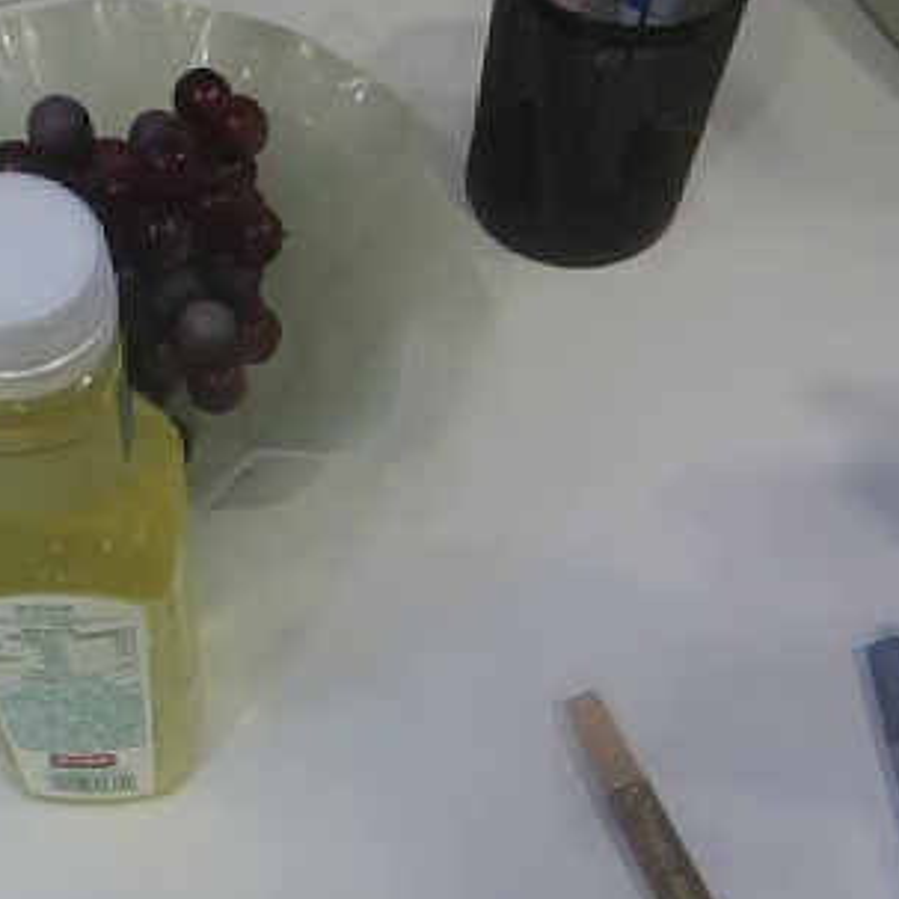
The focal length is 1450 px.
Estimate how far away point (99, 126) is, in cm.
52.8
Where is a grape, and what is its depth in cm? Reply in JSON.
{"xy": [209, 327], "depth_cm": 43.7}
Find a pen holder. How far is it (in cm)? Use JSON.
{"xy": [597, 90], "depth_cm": 46.9}
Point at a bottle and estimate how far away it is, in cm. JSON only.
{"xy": [51, 494], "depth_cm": 30.6}
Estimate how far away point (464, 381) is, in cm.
51.0
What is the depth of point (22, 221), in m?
0.270
